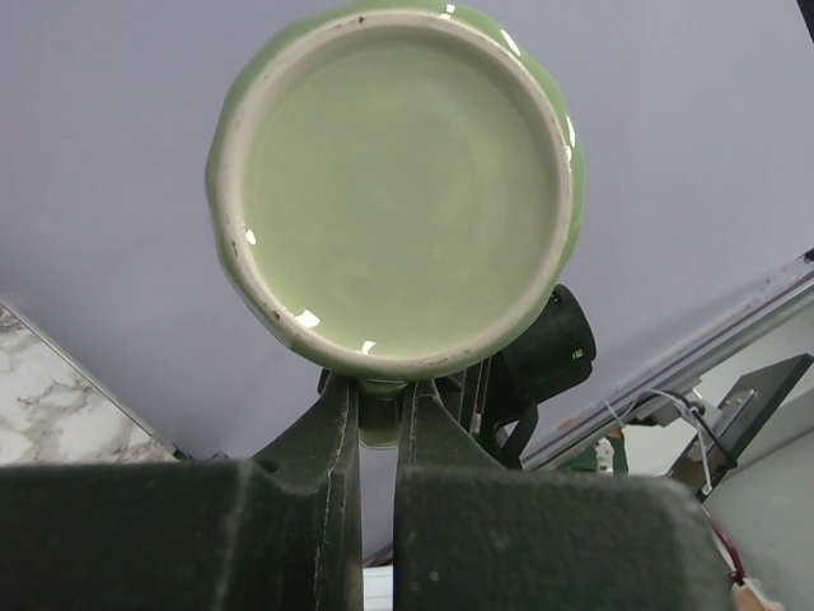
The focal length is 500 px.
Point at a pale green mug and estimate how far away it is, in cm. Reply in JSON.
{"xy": [394, 166], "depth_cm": 9.6}
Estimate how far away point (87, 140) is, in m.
0.60
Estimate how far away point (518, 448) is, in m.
0.35
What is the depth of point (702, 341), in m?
0.68
